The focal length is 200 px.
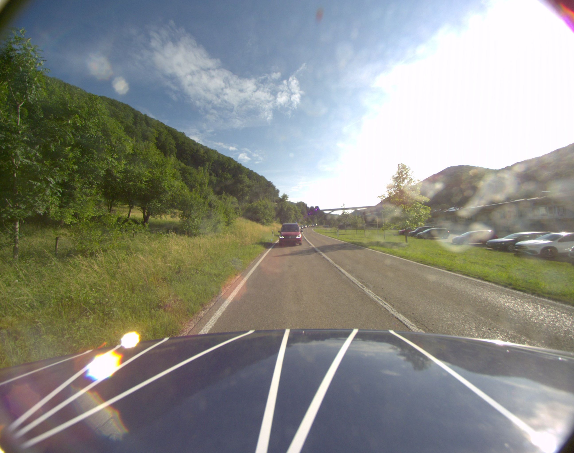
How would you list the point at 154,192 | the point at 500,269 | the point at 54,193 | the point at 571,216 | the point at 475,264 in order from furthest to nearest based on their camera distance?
1. the point at 571,216
2. the point at 154,192
3. the point at 475,264
4. the point at 500,269
5. the point at 54,193

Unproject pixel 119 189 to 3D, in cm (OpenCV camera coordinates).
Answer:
(-1023, -240, 1225)

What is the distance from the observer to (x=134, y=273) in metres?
5.89

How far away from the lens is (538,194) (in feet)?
181

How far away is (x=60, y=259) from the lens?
6.36m

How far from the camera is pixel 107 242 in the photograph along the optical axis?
726 cm

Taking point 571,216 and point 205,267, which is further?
point 571,216

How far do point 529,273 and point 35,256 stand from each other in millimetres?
16220

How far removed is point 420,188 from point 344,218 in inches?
1189

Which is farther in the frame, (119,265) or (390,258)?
(390,258)

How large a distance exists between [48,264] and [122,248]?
94.4 inches

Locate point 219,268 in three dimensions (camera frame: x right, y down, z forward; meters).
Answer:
(-2.59, 1.50, 7.61)

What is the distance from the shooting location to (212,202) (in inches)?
679

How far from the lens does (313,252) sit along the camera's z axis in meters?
12.2

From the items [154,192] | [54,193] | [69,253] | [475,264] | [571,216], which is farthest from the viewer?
[571,216]

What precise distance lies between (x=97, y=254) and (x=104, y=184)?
815cm

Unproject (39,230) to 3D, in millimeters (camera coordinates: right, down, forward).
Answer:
(-11576, 97, 9372)

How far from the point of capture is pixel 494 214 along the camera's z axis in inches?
1482

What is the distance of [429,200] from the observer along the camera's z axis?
741 inches

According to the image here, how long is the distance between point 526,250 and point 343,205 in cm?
3714

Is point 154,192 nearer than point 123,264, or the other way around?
point 123,264

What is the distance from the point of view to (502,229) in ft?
118

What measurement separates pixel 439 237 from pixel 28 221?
40366mm
